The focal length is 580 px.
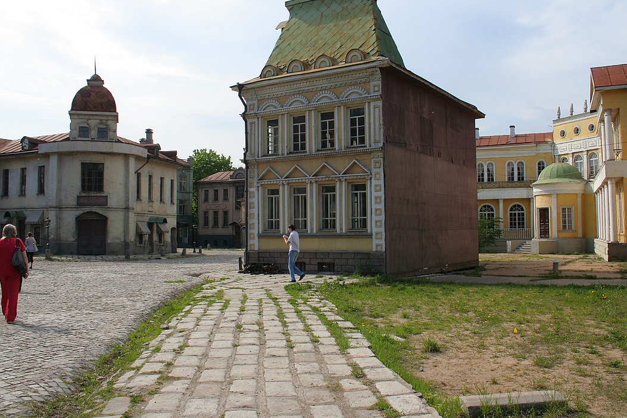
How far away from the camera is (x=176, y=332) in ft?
28.8

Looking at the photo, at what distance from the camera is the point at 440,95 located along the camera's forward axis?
882 inches

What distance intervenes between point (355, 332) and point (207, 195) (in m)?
61.4

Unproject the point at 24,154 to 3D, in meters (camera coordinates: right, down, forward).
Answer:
(-19.12, -3.58, 38.44)

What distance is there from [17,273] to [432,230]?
594 inches

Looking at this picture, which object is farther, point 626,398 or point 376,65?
point 376,65

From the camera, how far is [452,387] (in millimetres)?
5890

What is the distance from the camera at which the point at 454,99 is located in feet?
76.2

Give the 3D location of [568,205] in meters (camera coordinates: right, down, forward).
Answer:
(18.64, -0.29, 42.71)

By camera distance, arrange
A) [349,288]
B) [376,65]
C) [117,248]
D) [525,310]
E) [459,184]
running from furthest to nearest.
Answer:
[117,248] > [459,184] > [376,65] > [349,288] > [525,310]

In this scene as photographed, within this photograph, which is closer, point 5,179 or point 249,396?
point 249,396

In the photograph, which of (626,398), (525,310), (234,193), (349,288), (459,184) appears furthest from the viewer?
(234,193)

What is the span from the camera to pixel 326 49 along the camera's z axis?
2087 cm

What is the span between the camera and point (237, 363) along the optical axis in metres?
6.75

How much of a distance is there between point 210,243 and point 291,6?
157 ft

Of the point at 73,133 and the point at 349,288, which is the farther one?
the point at 73,133

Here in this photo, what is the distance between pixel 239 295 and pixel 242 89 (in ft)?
33.4

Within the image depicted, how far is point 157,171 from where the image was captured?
42.2 m

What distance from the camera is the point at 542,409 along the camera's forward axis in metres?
5.03

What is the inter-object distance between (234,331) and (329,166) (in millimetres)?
11568

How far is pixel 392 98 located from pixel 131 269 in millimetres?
14004

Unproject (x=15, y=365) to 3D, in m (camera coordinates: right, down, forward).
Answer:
(-3.41, 1.79, 6.70)

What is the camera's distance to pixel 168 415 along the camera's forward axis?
4.94 metres
